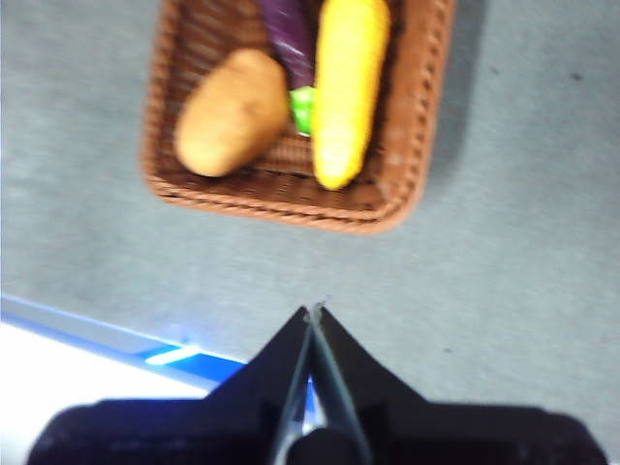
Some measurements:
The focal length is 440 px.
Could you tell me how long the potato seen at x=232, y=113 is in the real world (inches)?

I'd put the potato seen at x=232, y=113 at 3.7 in.

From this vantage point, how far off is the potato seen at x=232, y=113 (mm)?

It's about 282 mm away.

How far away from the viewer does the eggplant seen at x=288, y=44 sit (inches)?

Roughly 11.7 in from the viewpoint.

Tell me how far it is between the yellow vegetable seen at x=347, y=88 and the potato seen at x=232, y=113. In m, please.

I'd say 0.077 m.

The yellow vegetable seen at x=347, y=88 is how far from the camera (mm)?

It's about 285 mm away.

